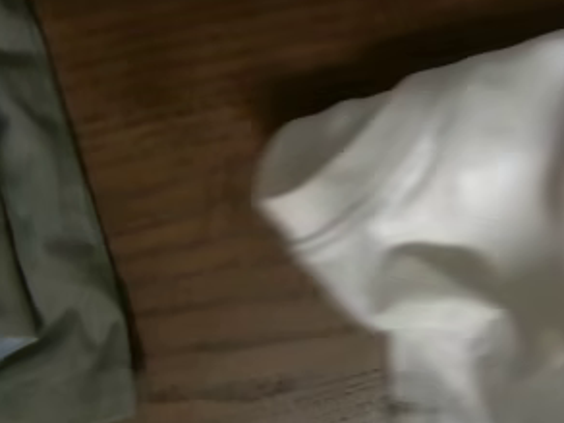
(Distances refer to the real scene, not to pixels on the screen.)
Question: Next, the distance between point x=141, y=410 and point x=78, y=244. Roughly is fine.
Answer: Just about 6 cm.

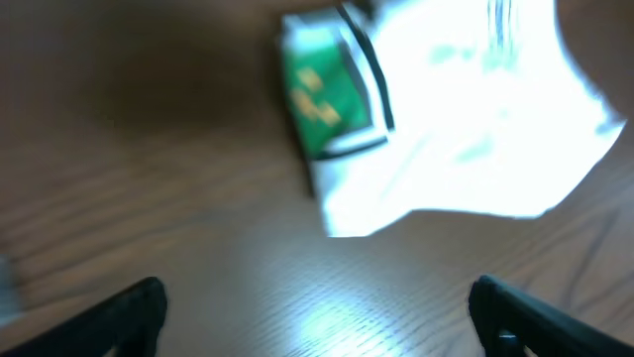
Question: Next, the distance between point x=529, y=253 and point x=286, y=181. Roughly is fine.
Answer: Just about 22 cm.

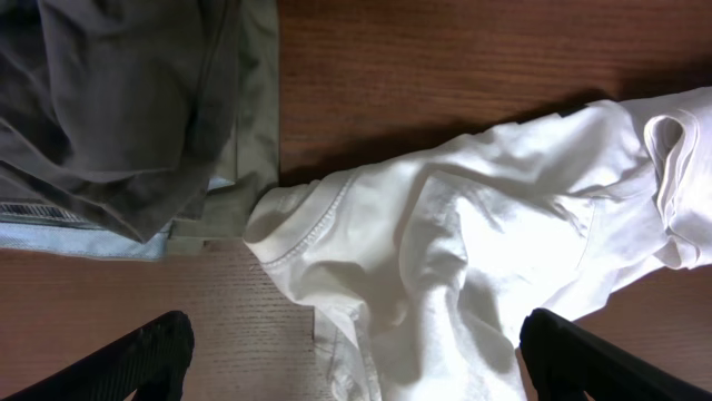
Question: Next, the distance between point x=130, y=284 and point x=194, y=204. Roughly is fine.
Answer: Just about 10 cm.

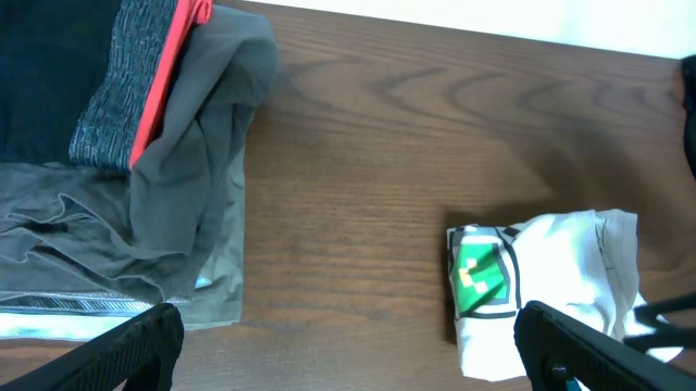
Question: Next, the distance between point x=208, y=232 and point x=72, y=355. Roughly is fine.
Answer: Just about 19 cm.

